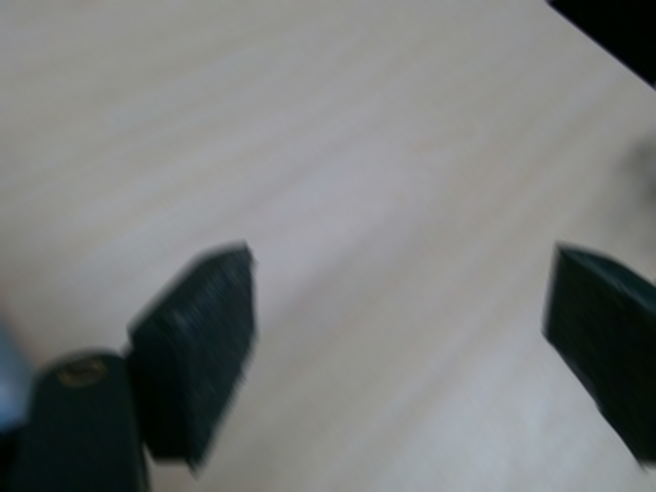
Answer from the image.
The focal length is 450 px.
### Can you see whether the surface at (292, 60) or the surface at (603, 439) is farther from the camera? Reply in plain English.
It would be the surface at (292, 60).

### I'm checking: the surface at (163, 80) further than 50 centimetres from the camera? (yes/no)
no

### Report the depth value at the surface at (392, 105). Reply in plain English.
34.5 centimetres or so.

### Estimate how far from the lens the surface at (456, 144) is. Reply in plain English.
The camera is 33.8 centimetres from the surface at (456, 144).

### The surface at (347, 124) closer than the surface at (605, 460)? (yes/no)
no

